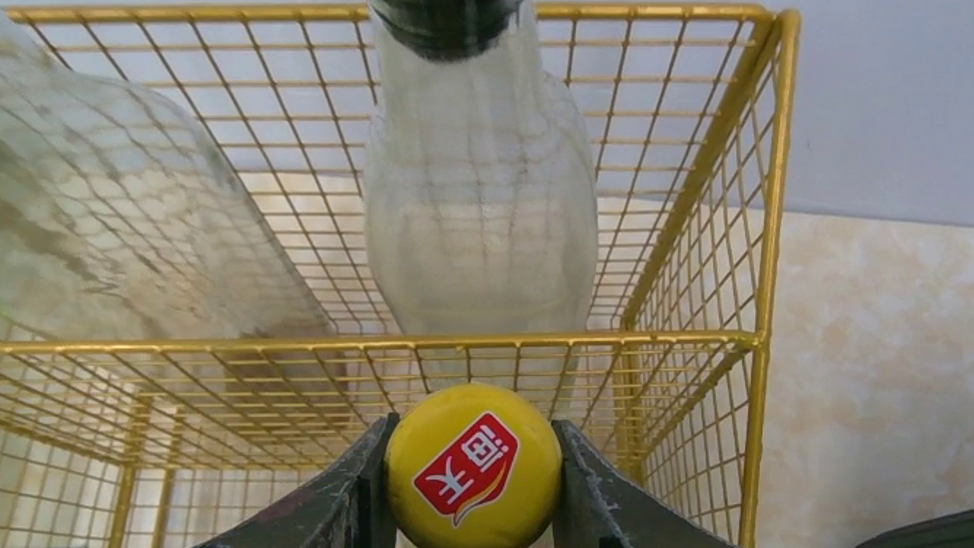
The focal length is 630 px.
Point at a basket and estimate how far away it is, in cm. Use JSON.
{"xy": [10, 465], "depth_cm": 35.2}
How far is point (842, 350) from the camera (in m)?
0.363
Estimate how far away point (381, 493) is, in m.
0.112
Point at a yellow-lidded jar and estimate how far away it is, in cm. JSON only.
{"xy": [474, 455], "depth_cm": 11.1}
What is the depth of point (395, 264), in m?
0.147
